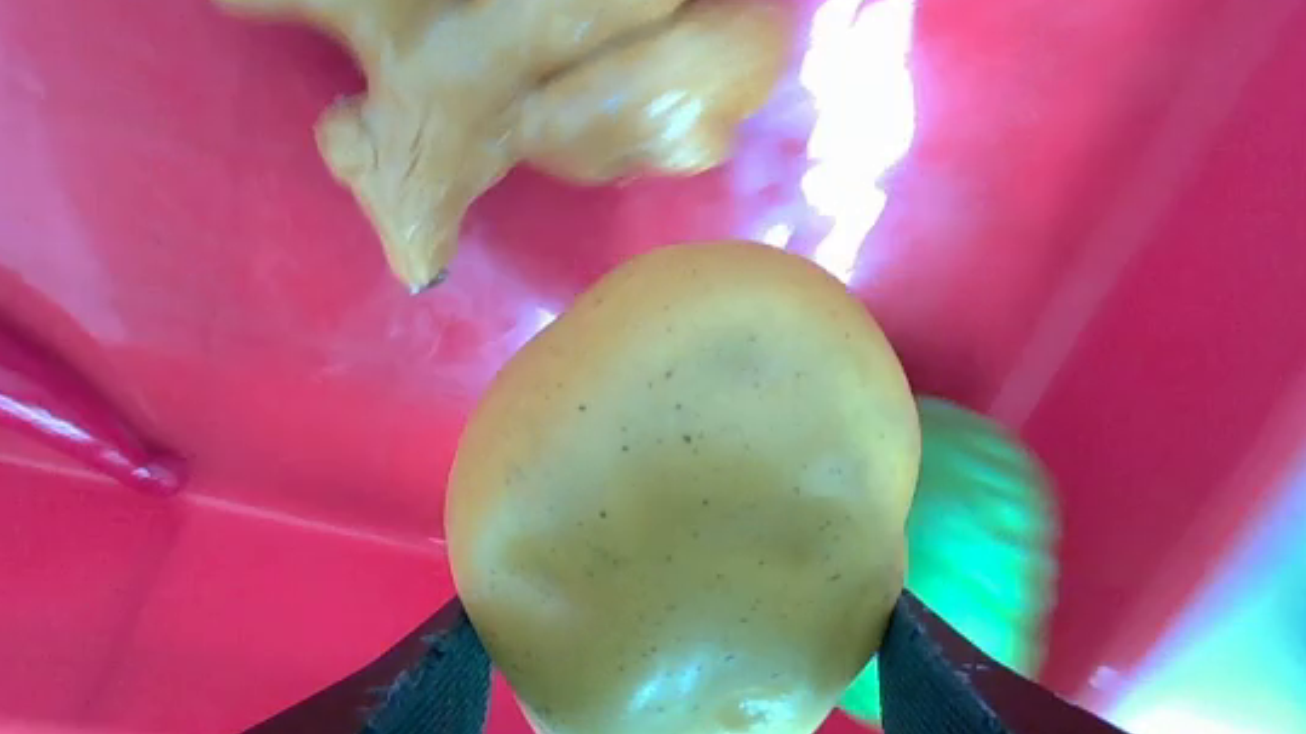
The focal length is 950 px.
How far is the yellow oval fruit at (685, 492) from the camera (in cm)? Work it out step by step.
True span ≈ 6.4 cm
Edge pixels: (576, 303), (819, 722)
Span in pixels = √((819 - 576)² + (722 - 303)²) = 484 px
Distance = focal length · true span / span in pixels = 950 · 6.4 / 484 = 12.6 cm
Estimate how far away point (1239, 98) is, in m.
0.21
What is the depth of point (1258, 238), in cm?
20.2
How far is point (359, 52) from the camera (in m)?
0.16
